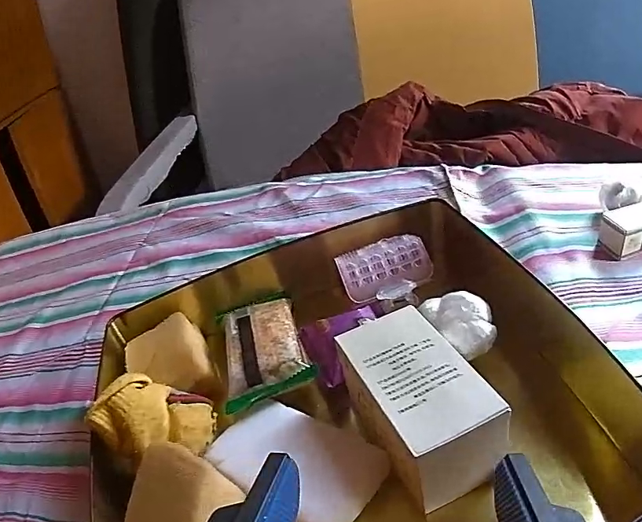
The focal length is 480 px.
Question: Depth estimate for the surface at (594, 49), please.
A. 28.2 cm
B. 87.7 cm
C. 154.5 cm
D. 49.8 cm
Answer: B.

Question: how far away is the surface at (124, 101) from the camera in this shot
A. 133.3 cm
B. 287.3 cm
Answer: A.

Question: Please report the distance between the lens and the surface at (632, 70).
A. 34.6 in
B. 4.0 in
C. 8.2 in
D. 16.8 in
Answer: A.

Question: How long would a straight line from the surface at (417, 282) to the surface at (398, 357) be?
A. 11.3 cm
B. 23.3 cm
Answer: A.

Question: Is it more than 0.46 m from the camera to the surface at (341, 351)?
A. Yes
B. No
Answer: B.

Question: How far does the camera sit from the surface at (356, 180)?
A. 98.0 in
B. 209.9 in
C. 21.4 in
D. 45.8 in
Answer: C.

